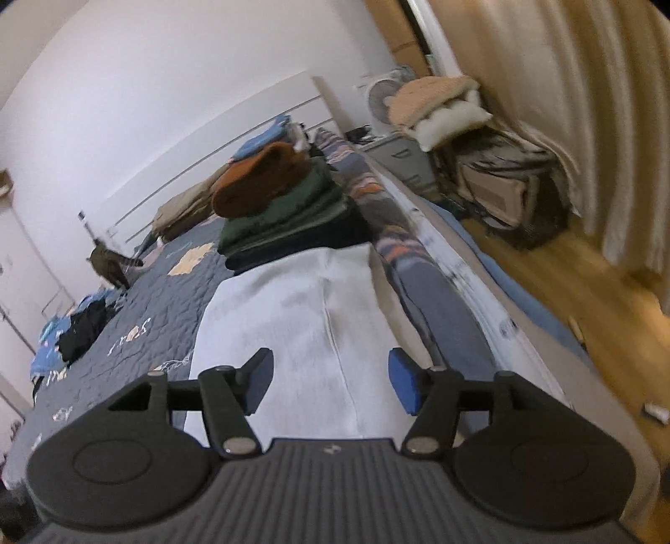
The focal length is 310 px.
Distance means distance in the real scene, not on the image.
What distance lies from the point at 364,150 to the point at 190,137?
1.06 metres

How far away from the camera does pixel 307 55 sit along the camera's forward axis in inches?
58.31

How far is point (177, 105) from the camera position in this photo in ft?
5.09

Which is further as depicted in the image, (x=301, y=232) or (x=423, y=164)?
(x=423, y=164)

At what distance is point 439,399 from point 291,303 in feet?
0.88

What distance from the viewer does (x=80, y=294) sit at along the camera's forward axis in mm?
2192

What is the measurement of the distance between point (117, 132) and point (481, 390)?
2.37 metres

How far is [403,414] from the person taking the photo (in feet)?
0.68

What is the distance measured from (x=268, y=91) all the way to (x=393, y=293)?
1.69 metres

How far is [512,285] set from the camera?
333 mm

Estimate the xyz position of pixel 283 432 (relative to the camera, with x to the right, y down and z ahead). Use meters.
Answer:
(-0.039, 0.118, 0.225)

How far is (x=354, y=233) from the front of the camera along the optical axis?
533 mm

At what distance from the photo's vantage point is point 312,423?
0.734 feet

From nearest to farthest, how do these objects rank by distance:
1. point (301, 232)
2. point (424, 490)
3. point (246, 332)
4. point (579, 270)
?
point (424, 490)
point (246, 332)
point (301, 232)
point (579, 270)

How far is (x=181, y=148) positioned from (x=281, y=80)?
73.6cm

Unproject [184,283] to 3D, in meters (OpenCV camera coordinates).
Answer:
(-0.449, 0.001, 0.876)

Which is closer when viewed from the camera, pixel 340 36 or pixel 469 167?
pixel 469 167

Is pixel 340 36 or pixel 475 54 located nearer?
pixel 475 54

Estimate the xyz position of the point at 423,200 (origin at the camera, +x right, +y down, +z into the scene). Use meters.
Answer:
(0.213, -0.193, 0.702)

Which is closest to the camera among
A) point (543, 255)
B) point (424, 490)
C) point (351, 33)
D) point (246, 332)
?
point (424, 490)

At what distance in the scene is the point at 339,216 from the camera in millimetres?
505

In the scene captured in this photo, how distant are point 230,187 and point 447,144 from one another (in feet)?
3.33

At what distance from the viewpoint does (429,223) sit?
0.56m
